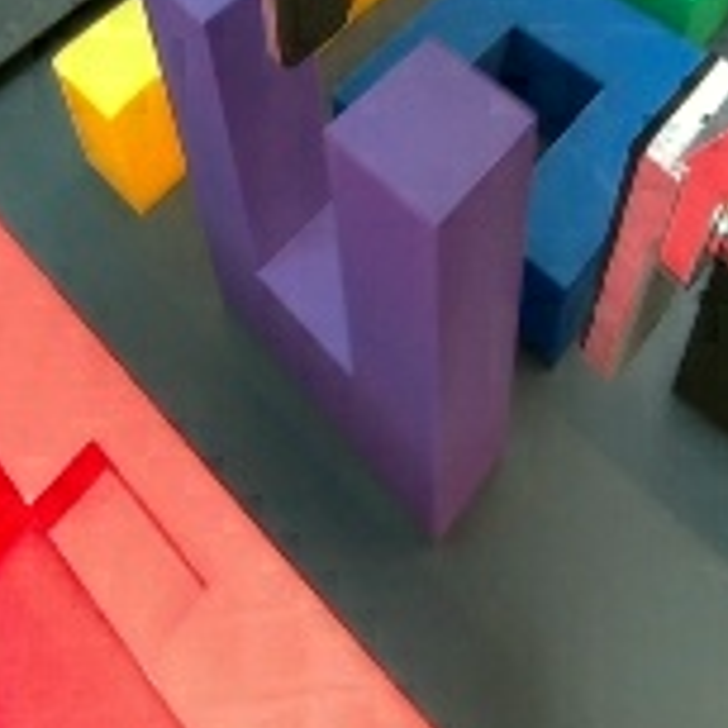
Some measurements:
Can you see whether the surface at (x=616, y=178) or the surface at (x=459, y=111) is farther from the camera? the surface at (x=616, y=178)
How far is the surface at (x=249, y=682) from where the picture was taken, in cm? about 14.6 centimetres
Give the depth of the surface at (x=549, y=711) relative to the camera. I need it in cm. about 19.1 centimetres
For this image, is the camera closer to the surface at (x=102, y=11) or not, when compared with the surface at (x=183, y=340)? no
